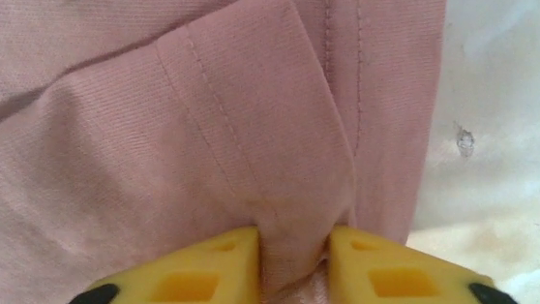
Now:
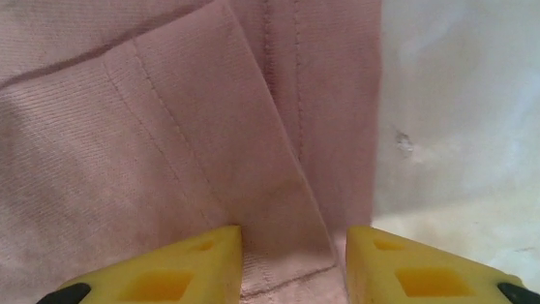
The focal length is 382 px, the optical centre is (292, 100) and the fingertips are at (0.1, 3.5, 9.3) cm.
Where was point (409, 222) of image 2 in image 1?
[467, 223]
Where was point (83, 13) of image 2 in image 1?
[143, 7]
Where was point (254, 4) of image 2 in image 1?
out of view
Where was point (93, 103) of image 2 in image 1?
[142, 88]
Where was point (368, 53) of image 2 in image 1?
[429, 50]
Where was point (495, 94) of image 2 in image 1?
out of view
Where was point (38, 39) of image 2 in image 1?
[99, 34]
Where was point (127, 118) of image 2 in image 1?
[175, 106]
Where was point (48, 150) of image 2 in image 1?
[100, 138]
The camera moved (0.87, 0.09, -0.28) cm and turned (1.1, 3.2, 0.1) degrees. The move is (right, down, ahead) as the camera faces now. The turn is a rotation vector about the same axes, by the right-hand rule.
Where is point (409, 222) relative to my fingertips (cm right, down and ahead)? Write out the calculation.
In image 1: (467, 223)
Lens distortion: small
With the camera's turn undone = (467, 223) rotated by (-1.1, -3.2, -0.1) degrees = (443, 228)
Disparity in x = 443 - 409 = 34 px
Pixels from centre = 443 - 292 = 151 px
Depth = (focal length * move right - pixels from centre * move ahead) / disparity = (382 * 0.87 - 151 * (-0.28)) / 34 = (332.34 - (-42.28)) / 34 = 374.62 / 34 = 11.0 cm
Right of the camera = (x - centre x) * depth / focal length = (409 - 292) * 11.0 / 382 = 3.4 cm
Down from the camera = (y - centre y) * depth / focal length = (222 - 100) * 11.0 / 382 = 3.5 cm
Offset = (right, down, depth) - fingertips = (3.4, 3.5, 11.0) - (0.1, 3.5, 9.3) = (3.3, 0.0, 1.7) cm
Would the fingertips close on that exact spot? maybe
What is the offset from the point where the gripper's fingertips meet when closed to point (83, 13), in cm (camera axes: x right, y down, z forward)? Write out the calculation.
In image 1: (143, 7)
Lens distortion: small
With the camera's turn undone = (143, 7) rotated by (-1.1, -3.2, -0.1) degrees = (118, 13)
Disparity in x = 118 - 83 = 35 px
Pixels from centre = 118 - 292 = -174 px
Depth = (focal length * move right - pixels from centre * move ahead) / disparity = (382 * 0.87 - (-174) * (-0.28)) / 35 = (332.34 - 48.72) / 35 = 283.62 / 35 = 8.1 cm
Right of the camera = (x - centre x) * depth / focal length = (83 - 292) * 8.1 / 382 = -4.4 cm
Down from the camera = (y - centre y) * depth / focal length = (13 - 100) * 8.1 / 382 = -1.8 cm
Offset = (right, down, depth) - fingertips = (-4.4, -1.8, 8.1) - (0.1, 3.5, 9.3) = (-4.5, -5.3, -1.2) cm
Would the fingertips close on that exact spot? no
